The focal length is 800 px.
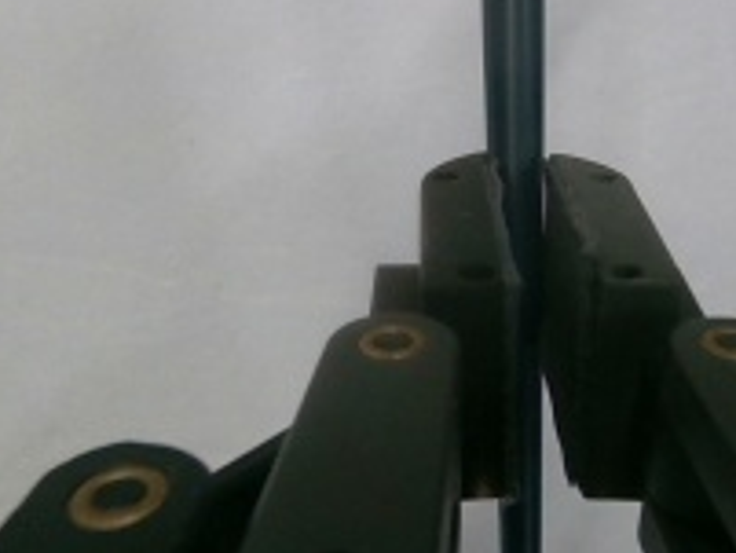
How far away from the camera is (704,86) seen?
0.180 m

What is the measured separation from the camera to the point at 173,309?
16.3 centimetres

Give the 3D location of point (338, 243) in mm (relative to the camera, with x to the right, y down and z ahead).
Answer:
(-5, -7, 167)

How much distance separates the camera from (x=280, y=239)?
0.549 feet

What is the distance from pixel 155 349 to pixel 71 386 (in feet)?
0.054

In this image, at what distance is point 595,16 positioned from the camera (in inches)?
7.29

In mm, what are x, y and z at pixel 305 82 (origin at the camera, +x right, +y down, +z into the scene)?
(-13, -42, 179)

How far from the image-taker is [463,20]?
18.4cm

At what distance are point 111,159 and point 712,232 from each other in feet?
0.424

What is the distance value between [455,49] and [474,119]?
0.059 feet

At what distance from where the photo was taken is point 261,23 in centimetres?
18.3

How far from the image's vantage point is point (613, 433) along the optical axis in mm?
84

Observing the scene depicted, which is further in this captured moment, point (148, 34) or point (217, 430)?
point (148, 34)

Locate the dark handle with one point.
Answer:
(514, 27)

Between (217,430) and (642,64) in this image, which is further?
(642,64)

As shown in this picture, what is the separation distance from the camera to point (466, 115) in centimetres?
17.7
